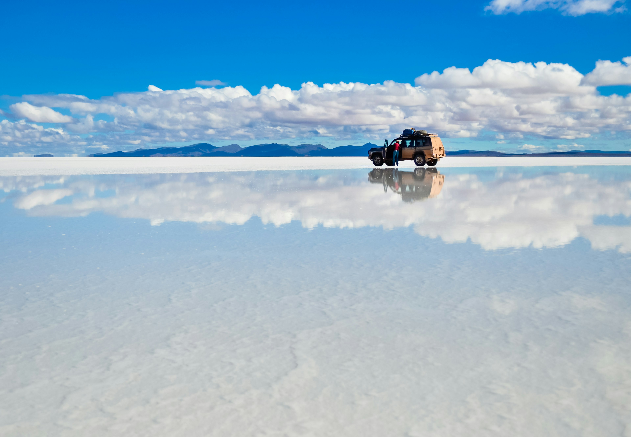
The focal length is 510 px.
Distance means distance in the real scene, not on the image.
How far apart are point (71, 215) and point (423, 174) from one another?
18864 mm

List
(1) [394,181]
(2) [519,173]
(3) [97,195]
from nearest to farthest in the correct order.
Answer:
(3) [97,195] < (1) [394,181] < (2) [519,173]

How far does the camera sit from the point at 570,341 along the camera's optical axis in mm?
3699

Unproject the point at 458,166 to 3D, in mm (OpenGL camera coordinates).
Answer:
(12196, 4431, -43250)

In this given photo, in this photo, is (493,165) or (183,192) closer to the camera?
(183,192)

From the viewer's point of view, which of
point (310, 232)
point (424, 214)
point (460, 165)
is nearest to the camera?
point (310, 232)

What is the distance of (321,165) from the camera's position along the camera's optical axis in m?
47.3

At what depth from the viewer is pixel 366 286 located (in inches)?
208

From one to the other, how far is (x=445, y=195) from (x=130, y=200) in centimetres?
885

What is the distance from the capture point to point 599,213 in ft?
34.9

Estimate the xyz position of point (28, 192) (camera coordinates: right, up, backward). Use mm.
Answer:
(-9391, 845, -16656)

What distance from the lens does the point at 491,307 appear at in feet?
14.7

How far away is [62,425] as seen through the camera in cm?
267

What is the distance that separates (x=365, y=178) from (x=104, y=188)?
11.6 m

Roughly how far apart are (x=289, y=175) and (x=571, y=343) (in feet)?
82.7

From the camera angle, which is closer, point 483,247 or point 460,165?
point 483,247

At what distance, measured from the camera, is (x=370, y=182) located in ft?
68.3

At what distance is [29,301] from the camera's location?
479 centimetres

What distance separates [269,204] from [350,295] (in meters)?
8.00

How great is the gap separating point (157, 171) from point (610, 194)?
25386 millimetres

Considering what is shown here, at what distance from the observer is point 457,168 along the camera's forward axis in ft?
125

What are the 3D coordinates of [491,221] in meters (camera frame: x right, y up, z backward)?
(3.26, -0.06, -9.45)

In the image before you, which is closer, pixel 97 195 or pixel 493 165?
pixel 97 195
